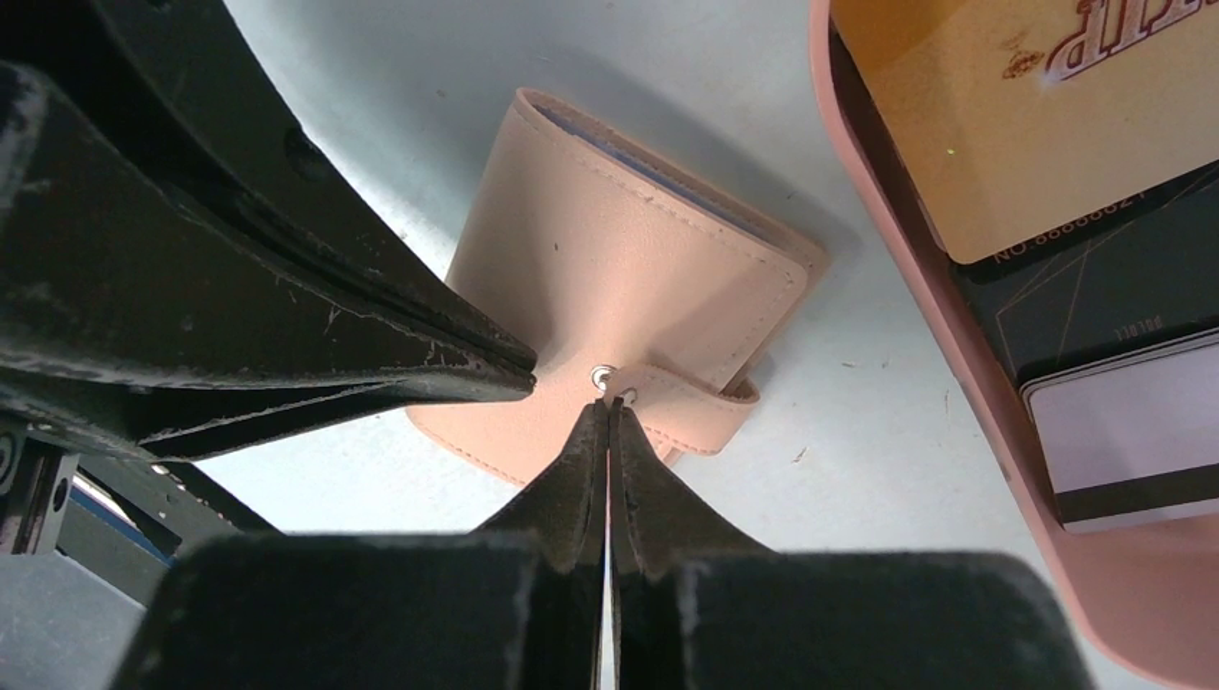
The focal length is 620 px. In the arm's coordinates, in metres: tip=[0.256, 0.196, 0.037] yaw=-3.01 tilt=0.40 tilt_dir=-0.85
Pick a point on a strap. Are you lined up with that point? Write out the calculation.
Strap: at (692, 417)
Spot straight below the gripper: (630, 357)
Offset right in the image ≈ 0.020 m
Offset up in the image ≈ -0.002 m
Image right, in the arm's axes = (cos(yaw), sin(yaw)) = (cos(-3.01), sin(-3.01)) = (-0.991, -0.131)
Image up, in the arm's axes = (-sin(yaw), cos(yaw)) = (0.131, -0.991)
Move = offset right · image right + offset up · image up = 0.020 · (-0.991, -0.131) + (-0.002) · (0.131, -0.991) = (-0.020, -0.001) m
Goal = tip + move = (0.256, 0.196) + (-0.020, -0.001) = (0.236, 0.195) m
Distance to move = √((-0.020)² + (-0.001)²) = 0.02002 m
Lined up (within 0.02 m)? 0.02002 ≥ 0.02, so no
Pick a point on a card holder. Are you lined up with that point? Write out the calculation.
Card holder: at (633, 272)
Spot straight below the gripper: (630, 357)
Offset right in the image ≈ 0.005 m
Offset up in the image ≈ 0.036 m
Image right, in the arm's axes = (cos(yaw), sin(yaw)) = (cos(-3.01), sin(-3.01)) = (-0.991, -0.131)
Image up, in the arm's axes = (-sin(yaw), cos(yaw)) = (0.131, -0.991)
Move = offset right · image right + offset up · image up = 0.005 · (-0.991, -0.131) + 0.036 · (0.131, -0.991) = (0.000, -0.036) m
Goal = tip + move = (0.256, 0.196) + (0.000, -0.036) = (0.256, 0.160) m
Distance to move = √(0.000² + (-0.036)²) = 0.036 m
Lined up (within 0.02 m)? 0.036 ≥ 0.02, so no
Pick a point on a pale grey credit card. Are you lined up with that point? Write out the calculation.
Pale grey credit card: at (1123, 410)
Spot straight below the gripper: (630, 357)
Offset right in the image ≈ 0.110 m
Offset up in the image ≈ 0.013 m (as if seen from straight overhead; perspective puts the point's pixel below the landing spot)
Image right, in the arm's axes = (cos(yaw), sin(yaw)) = (cos(-3.01), sin(-3.01)) = (-0.991, -0.131)
Image up, in the arm's axes = (-sin(yaw), cos(yaw)) = (0.131, -0.991)
Move = offset right · image right + offset up · image up = 0.110 · (-0.991, -0.131) + 0.013 · (0.131, -0.991) = (-0.107, -0.027) m
Goal = tip + move = (0.256, 0.196) + (-0.107, -0.027) = (0.149, 0.169) m
Distance to move = √((-0.107)² + (-0.027)²) = 0.110 m
Lined up (within 0.02 m)? 0.110 ≥ 0.02, so no
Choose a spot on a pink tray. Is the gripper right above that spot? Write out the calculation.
Pink tray: at (1136, 574)
Spot straight below the gripper: (630, 357)
Offset right in the image ≈ 0.130 m
Offset up in the image ≈ -0.032 m
Image right, in the arm's axes = (cos(yaw), sin(yaw)) = (cos(-3.01), sin(-3.01)) = (-0.991, -0.131)
Image up, in the arm's axes = (-sin(yaw), cos(yaw)) = (0.131, -0.991)
Move = offset right · image right + offset up · image up = 0.130 · (-0.991, -0.131) + (-0.032) · (0.131, -0.991) = (-0.133, 0.015) m
Goal = tip + move = (0.256, 0.196) + (-0.133, 0.015) = (0.123, 0.211) m
Distance to move = √((-0.133)² + 0.015²) = 0.134 m
Lined up (within 0.02 m)? 0.134 ≥ 0.02, so no
